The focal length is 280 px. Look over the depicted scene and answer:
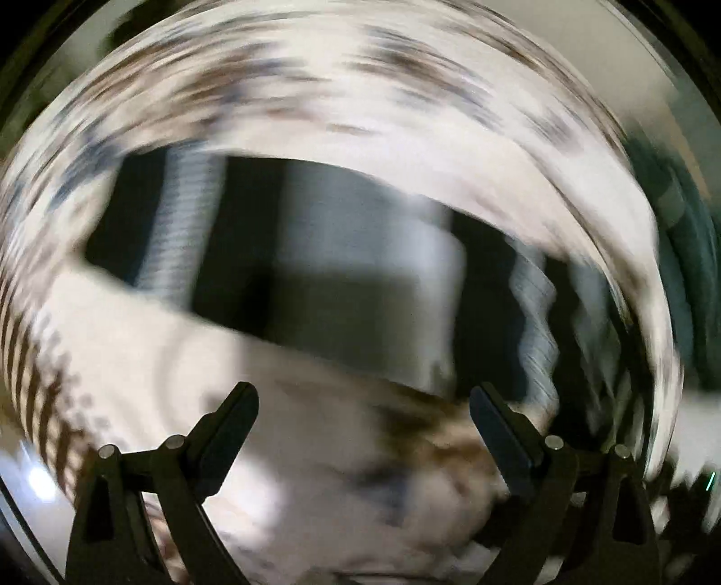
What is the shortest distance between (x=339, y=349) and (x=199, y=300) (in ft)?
0.312

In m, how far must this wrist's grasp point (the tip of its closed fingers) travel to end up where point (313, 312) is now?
0.059

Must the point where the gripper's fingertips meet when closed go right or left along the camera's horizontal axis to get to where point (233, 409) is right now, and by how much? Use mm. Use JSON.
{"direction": "left", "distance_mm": 45}

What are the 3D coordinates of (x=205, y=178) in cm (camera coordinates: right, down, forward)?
(-11.4, -9.1, 16.4)

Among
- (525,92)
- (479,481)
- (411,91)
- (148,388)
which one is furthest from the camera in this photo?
(525,92)

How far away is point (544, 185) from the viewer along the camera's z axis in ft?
0.883

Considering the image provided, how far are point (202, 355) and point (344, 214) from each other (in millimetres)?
134

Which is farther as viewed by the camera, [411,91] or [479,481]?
[411,91]

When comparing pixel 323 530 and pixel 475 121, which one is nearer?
pixel 323 530

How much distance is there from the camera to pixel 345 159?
19.5 centimetres

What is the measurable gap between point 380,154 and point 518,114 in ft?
0.901

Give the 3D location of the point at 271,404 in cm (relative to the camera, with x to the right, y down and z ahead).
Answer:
(-5.5, 6.2, 15.6)

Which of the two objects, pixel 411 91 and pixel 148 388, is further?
pixel 411 91

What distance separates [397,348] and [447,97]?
0.287 m

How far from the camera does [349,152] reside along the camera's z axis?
198 millimetres

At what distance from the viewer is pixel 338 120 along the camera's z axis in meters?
0.200

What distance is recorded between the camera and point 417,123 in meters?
0.223

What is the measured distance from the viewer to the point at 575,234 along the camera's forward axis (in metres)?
0.275

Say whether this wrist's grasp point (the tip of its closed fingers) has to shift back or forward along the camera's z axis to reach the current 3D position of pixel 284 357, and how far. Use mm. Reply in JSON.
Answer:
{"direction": "forward", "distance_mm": 33}

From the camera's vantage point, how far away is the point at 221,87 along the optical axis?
0.177m

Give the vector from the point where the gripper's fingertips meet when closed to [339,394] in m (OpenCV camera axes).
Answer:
(-0.014, 0.023, 0.038)

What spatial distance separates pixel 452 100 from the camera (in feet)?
0.810

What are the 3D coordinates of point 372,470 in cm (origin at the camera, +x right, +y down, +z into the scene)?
(0.7, 11.2, 16.3)

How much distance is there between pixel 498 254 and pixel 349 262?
13.5 centimetres

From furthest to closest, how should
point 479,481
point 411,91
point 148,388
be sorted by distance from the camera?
point 411,91 > point 479,481 > point 148,388

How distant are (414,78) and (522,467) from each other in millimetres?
357

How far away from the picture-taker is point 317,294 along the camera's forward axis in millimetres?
175
